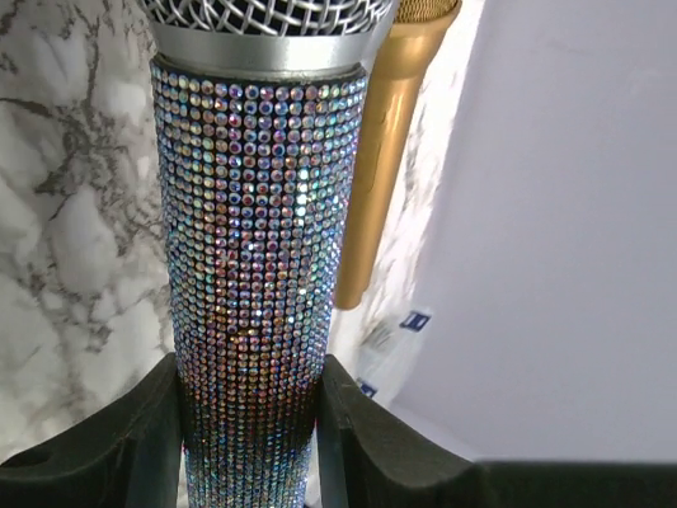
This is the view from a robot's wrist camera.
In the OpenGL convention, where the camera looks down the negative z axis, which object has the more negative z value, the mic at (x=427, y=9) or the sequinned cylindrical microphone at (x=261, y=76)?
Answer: the mic
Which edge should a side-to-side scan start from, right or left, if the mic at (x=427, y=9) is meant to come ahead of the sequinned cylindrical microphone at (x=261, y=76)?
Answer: right
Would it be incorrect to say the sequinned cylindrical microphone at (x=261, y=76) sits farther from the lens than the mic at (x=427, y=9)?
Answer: yes
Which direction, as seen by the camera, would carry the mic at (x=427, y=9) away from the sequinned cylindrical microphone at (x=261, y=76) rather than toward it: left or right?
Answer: right
